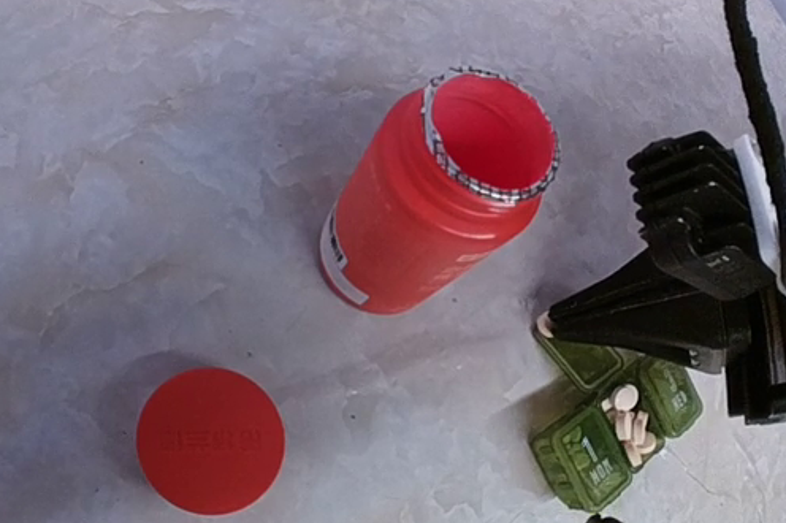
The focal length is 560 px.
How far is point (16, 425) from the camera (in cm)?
18.1
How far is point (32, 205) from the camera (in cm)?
20.6
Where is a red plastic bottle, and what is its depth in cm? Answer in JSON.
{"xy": [454, 173], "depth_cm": 13.3}
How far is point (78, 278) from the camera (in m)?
0.203
